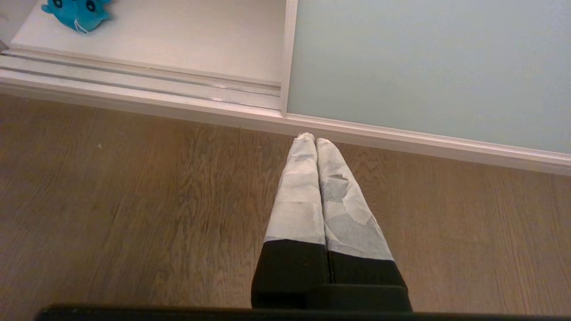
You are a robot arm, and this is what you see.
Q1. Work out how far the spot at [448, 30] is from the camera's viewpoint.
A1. Roughly 43.0 cm.

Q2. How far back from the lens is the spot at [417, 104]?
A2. Roughly 59.2 cm.

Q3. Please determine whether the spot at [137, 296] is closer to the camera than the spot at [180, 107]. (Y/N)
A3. Y.

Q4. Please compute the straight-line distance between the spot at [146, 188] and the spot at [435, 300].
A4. Roughly 71.0 cm.

